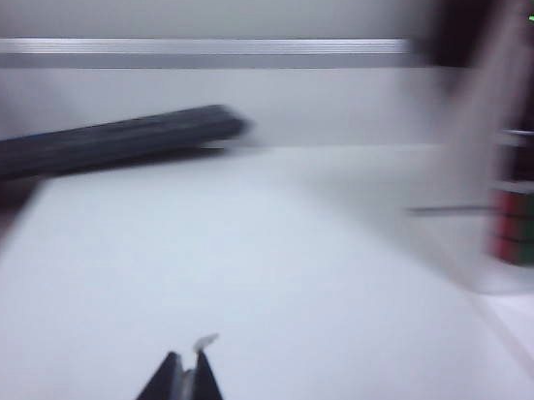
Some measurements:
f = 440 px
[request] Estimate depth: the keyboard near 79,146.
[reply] 44.7 centimeters
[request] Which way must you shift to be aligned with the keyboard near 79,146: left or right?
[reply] left
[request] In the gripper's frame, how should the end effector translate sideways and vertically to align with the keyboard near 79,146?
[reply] left by 14.8 centimeters, down by 9.8 centimeters
